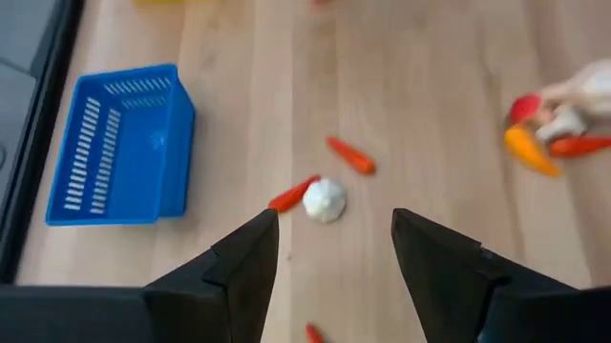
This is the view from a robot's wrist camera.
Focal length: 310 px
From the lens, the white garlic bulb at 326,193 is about 26cm away.
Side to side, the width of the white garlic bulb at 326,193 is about 3cm.
